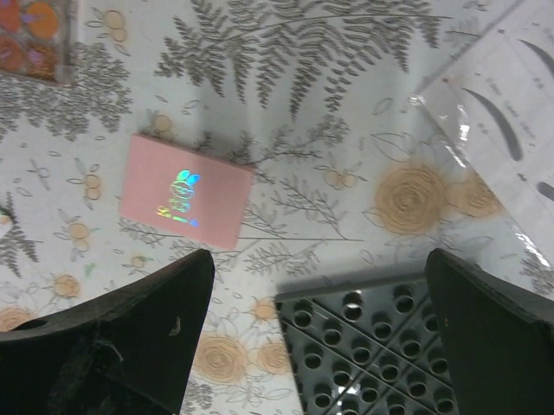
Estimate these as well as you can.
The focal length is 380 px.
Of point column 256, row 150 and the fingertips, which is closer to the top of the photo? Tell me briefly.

Point column 256, row 150 is closer to the top edge than the fingertips.

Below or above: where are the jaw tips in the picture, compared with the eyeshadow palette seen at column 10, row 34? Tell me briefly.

In the picture, the jaw tips are below the eyeshadow palette seen at column 10, row 34.

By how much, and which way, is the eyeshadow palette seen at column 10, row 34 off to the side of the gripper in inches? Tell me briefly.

About 6.7 inches to the left, I think.

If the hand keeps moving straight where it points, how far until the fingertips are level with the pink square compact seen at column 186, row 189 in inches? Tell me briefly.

The pink square compact seen at column 186, row 189 is 2.7 inches ahead.

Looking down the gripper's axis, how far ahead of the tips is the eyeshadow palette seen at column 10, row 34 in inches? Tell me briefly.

4.8 inches forward.

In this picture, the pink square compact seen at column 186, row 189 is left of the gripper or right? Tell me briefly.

Easy: left.

